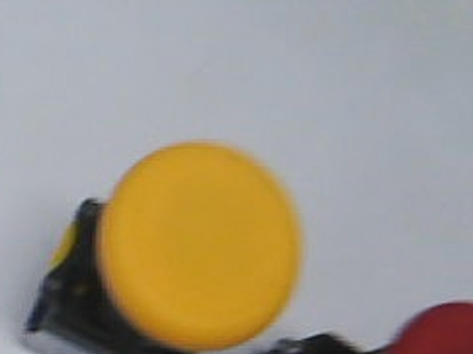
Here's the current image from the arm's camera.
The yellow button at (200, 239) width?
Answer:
Around 3.7 centimeters
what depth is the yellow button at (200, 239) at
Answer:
Around 16.6 centimeters
